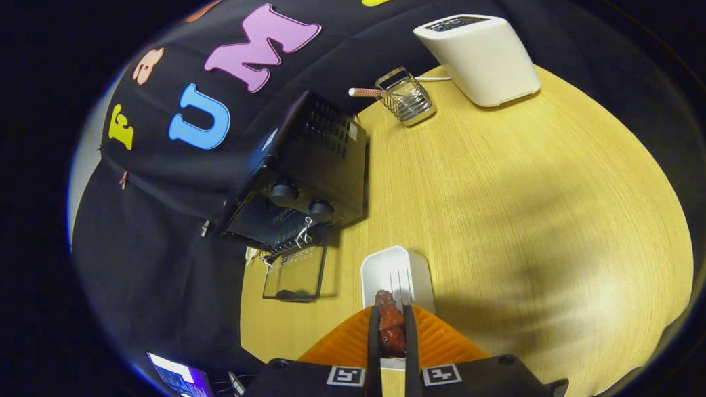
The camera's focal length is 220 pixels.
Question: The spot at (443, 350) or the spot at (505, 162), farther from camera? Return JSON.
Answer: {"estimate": "spot at (505, 162)"}

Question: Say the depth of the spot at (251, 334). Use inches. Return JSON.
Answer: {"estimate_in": 21.5}

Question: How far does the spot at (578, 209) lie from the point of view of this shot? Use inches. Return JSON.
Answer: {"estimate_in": 5.3}

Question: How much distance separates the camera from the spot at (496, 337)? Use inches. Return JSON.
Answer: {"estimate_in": 5.4}

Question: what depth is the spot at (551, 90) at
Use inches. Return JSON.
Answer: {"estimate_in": 7.7}

